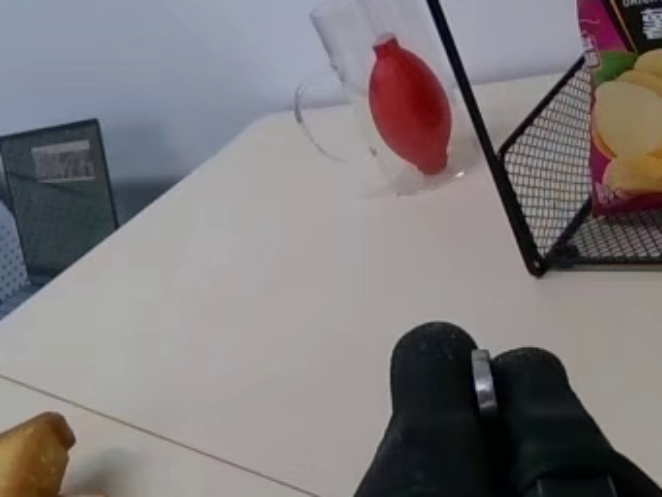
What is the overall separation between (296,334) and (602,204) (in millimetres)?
171

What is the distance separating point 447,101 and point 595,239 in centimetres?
16.9

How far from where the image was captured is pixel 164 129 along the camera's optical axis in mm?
991

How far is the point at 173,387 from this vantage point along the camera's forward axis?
42.5cm

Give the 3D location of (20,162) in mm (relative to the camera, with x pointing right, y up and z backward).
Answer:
(-445, 121, -1160)

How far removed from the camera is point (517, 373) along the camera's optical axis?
8.5cm

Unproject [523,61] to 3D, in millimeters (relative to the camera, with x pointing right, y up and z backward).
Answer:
(146, 141, -584)

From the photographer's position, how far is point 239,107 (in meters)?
0.859

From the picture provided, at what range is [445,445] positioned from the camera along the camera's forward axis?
0.237 feet

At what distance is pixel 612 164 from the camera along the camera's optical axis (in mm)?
324

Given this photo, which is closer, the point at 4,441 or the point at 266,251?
the point at 4,441

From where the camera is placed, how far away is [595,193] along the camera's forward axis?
1.154 ft

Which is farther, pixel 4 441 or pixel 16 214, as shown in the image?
pixel 16 214

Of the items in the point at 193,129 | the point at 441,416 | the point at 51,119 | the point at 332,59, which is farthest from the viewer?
the point at 51,119

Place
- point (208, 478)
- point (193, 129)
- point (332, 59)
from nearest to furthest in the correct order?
point (208, 478) < point (332, 59) < point (193, 129)

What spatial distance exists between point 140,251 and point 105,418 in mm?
241

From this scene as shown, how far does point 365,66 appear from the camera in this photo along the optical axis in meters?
0.481

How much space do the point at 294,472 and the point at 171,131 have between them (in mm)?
728

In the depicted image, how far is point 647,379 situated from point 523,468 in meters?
0.223

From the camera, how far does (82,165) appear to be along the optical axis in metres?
1.007

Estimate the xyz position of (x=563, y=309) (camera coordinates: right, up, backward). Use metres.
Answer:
(0.102, -0.027, -0.325)

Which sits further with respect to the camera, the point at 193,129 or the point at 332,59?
the point at 193,129
